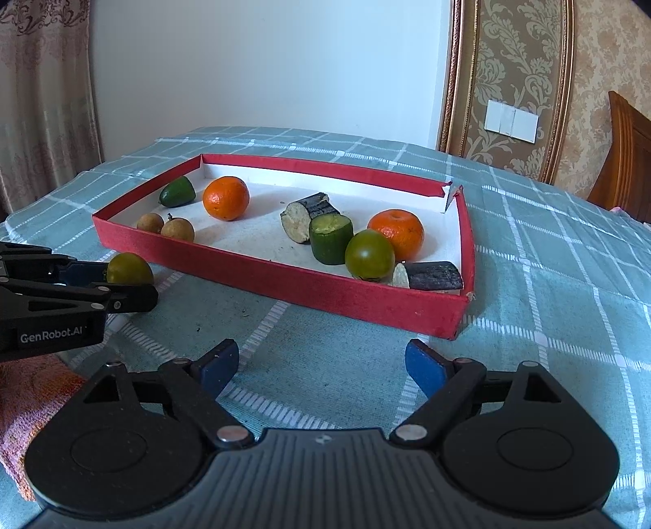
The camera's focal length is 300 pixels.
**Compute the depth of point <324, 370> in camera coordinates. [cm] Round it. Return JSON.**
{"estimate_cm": 15}

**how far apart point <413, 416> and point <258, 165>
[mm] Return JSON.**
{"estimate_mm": 335}

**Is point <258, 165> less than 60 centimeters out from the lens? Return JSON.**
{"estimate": true}

